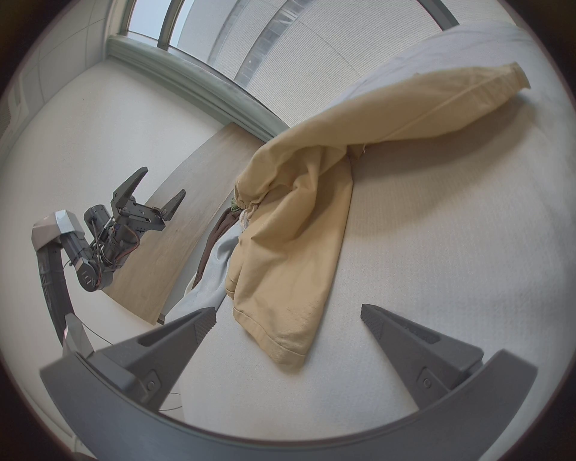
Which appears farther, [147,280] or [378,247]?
[147,280]

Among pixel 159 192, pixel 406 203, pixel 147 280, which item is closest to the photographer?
pixel 406 203

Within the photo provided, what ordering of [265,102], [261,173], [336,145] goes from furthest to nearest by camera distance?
[265,102] > [261,173] > [336,145]

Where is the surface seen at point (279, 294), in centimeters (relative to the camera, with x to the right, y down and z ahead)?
(-0.7, 5.8, 13.7)

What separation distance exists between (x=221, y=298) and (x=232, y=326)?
115mm

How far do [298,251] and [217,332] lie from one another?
207mm

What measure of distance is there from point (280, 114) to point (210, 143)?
606 mm

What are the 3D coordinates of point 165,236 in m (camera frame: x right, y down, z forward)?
(-0.673, 0.031, 0.720)

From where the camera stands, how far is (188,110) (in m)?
0.984

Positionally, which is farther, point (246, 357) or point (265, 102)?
point (265, 102)

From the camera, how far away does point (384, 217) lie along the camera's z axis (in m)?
0.105

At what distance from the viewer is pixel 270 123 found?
1.053m

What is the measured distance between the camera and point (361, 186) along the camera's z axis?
0.473 feet

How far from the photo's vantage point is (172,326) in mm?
56

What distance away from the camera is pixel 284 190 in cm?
19.6

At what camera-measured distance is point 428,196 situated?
0.080 m

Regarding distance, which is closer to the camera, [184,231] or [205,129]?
[184,231]

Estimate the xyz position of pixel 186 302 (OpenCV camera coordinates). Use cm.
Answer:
(-23.4, 16.6, 30.1)

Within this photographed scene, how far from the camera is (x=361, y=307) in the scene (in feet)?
0.268

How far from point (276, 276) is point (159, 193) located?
987mm

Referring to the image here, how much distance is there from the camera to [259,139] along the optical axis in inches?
47.99

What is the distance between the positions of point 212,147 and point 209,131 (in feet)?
0.858

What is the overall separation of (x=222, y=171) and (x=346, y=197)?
1.053 m
